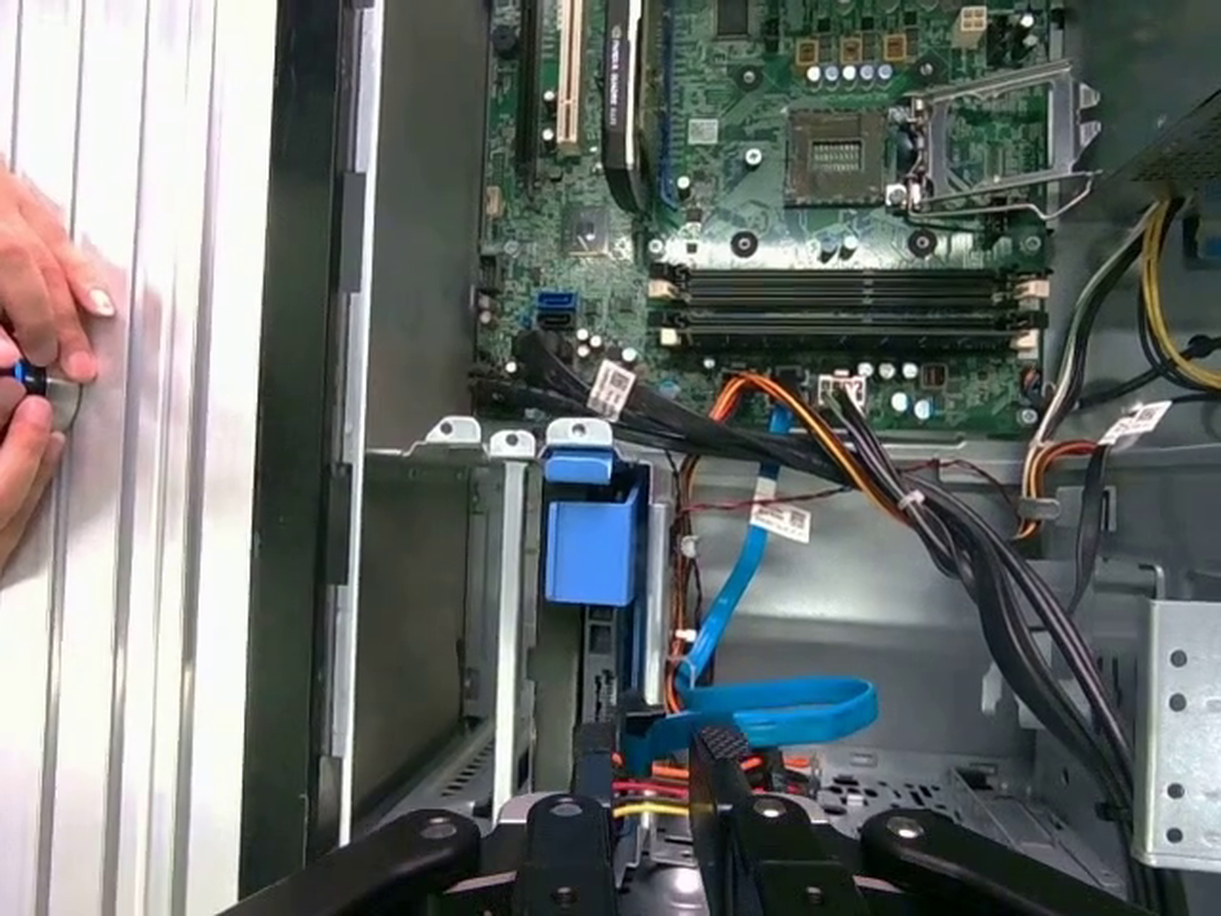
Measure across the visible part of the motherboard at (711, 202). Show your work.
Actual span ≈ 24.6 cm
Endpoints: (485, 190), (1051, 220)
Span in pixels = √((1051 − 485)² + (220 − 190)²) = 567 px
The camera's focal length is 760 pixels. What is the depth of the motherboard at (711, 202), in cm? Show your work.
Distance = focal length × actual span / span in pixels = 760 × 24.6 / 567 = 33.0 cm
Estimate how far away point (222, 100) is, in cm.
40.0
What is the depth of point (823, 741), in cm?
17.5
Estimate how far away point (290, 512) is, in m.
0.193
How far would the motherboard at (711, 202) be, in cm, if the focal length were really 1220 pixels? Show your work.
Distance = focal length × actual span / span in pixels = 1220 × 24.6 / 567 = 52.9 cm
